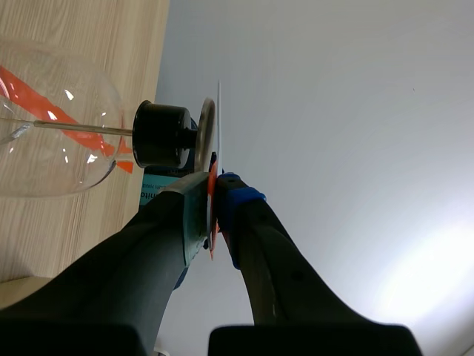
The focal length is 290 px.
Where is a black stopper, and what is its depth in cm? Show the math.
Position in the image: (164, 136)
Edge pixels: (164, 165), (165, 105)
Span in pixels = sqrt((165 - 164)^2 + (165 - 105)^2) = 60 px
Actual span ≈ 3.4 cm
Distance from the camera = focal length * actual span / span in pixels = 290 * 3.4 / 60 = 16.4 cm
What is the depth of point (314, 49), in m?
0.852
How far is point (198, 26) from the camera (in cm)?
81.7
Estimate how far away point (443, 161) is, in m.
1.050
